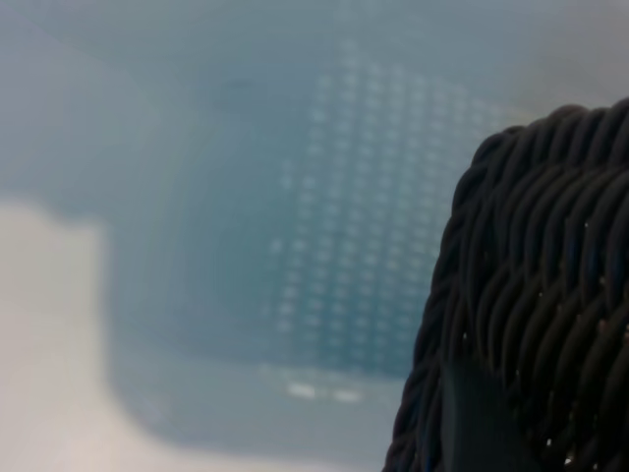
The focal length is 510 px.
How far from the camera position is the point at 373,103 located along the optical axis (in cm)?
13.9
